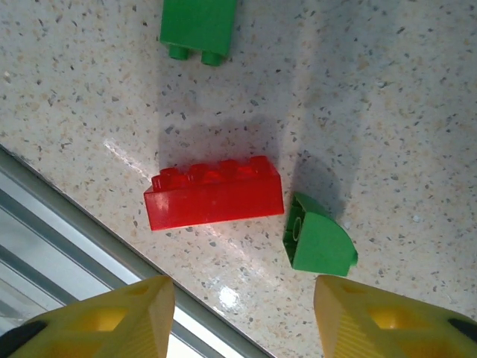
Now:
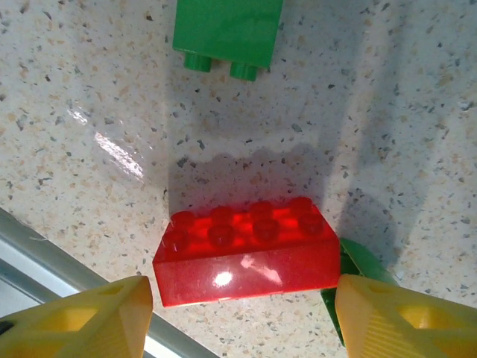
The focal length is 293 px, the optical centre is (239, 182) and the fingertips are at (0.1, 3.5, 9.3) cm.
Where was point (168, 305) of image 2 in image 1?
[155, 229]
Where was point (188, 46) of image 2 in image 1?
[170, 40]
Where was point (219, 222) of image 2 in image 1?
[195, 171]
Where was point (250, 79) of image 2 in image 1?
[216, 64]
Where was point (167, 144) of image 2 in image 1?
[158, 116]
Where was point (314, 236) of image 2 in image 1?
[261, 174]
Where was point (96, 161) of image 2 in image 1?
[105, 129]
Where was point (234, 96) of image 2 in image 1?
[206, 79]
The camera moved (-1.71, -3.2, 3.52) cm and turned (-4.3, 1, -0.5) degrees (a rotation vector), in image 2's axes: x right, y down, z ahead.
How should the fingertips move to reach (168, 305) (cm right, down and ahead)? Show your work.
Match in image 1: (155, 229)
Lens distortion: small
With the camera's turn undone = (155, 229) rotated by (4.3, -1, 0.5) degrees = (150, 206)
Shift in y = 206 - 305 = -99 px
Pixels from centre = 206 - 182 = 24 px
Depth = (focal length · move down - pixels from centre · move ahead) / shift = (293 · (-3.2) - 24 · 3.52) / (-99) = (-937.6 - 84.48) / (-99) = -1022.08 / (-99) = 10.3 cm
Right of the camera = (x - centre x) · depth / focal length = (168 - 239) · 10.3 / 293 = -2.5 cm
Down from the camera = (y - centre y) · depth / focal length = (305 - 182) · 10.3 / 293 = 4.3 cm
From the fingertips = (right, down, depth) - fingertips = (-2.5, 4.3, 10.3) - (0.1, 3.5, 9.3) = (-2.6, 0.8, 1.0) cm
Would the fingertips close on that exact spot? maybe
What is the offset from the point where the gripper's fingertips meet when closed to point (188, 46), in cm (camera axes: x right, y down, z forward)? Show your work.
Match in image 1: (170, 40)
Lens distortion: small
With the camera's turn undone = (170, 40) rotated by (4.3, -1, 0.5) degrees = (163, 10)
Shift in y = 10 - 46 = -36 px
Pixels from centre = 10 - 182 = -172 px
Depth = (focal length · move down - pixels from centre · move ahead) / shift = (293 · (-3.2) - (-172) · 3.52) / (-36) = (-937.6 - (-605.44)) / (-36) = -332.16 / (-36) = 9.2 cm
Right of the camera = (x - centre x) · depth / focal length = (188 - 239) · 9.2 / 293 = -1.6 cm
Down from the camera = (y - centre y) · depth / focal length = (46 - 182) · 9.2 / 293 = -4.3 cm
From the fingertips = (right, down, depth) - fingertips = (-1.6, -4.3, 9.2) - (0.1, 3.5, 9.3) = (-1.7, -7.8, -0.1) cm
Would the fingertips close on that exact spot? no
